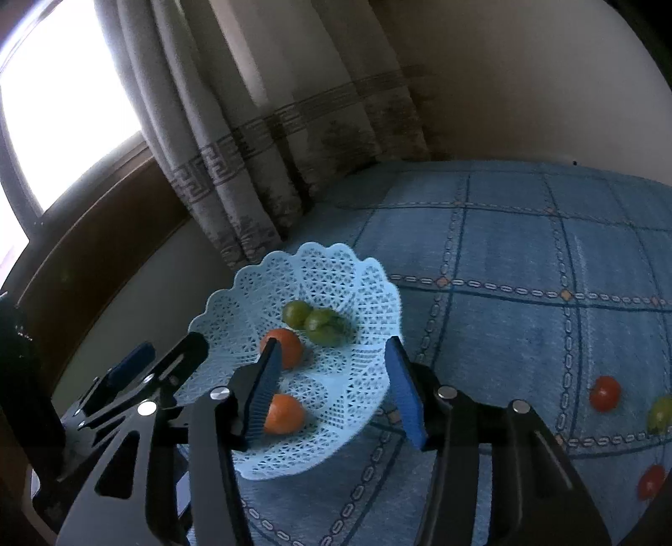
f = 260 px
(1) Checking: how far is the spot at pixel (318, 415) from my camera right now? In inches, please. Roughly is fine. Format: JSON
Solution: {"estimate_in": 7}
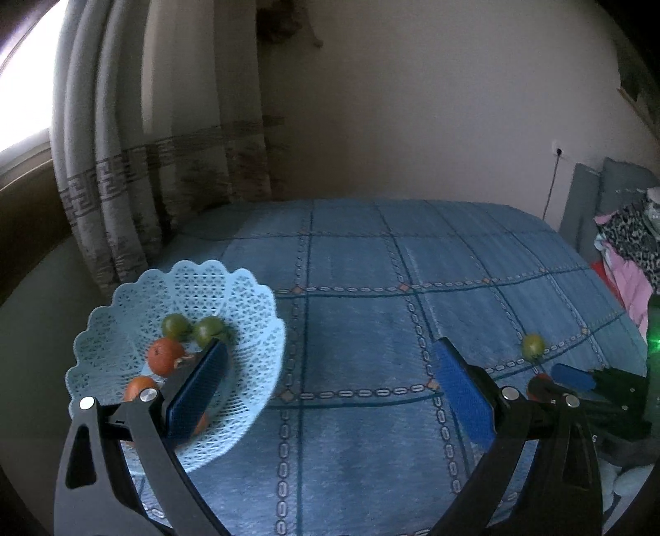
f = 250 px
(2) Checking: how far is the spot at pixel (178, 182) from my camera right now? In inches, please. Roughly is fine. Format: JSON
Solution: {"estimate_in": 19}
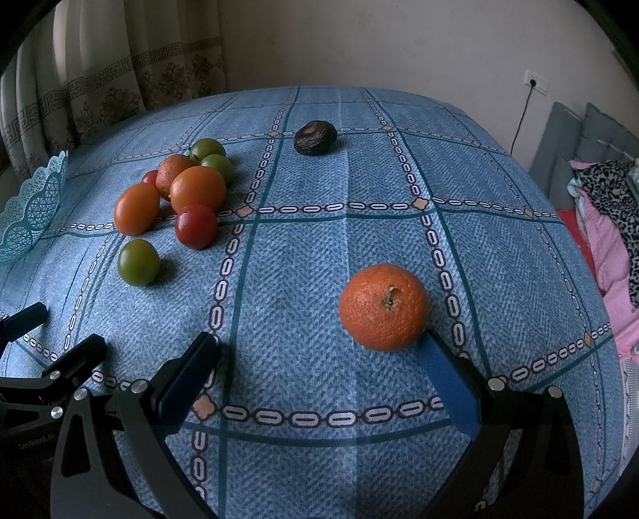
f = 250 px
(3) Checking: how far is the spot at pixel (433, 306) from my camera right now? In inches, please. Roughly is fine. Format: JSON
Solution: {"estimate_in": 5}
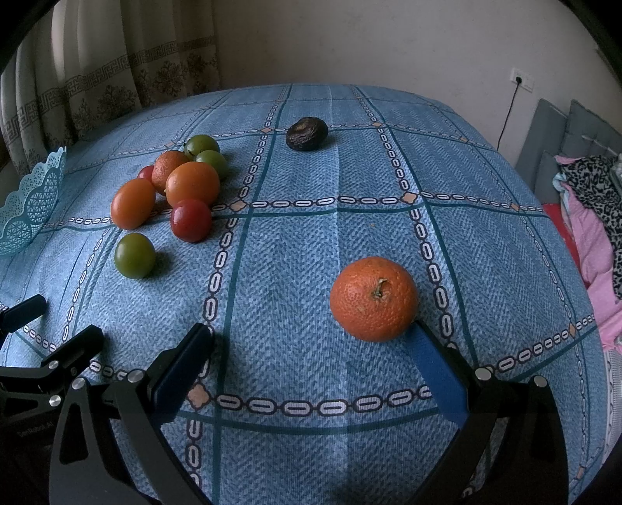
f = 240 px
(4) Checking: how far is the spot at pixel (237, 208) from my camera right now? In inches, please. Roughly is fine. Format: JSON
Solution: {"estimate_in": 7}
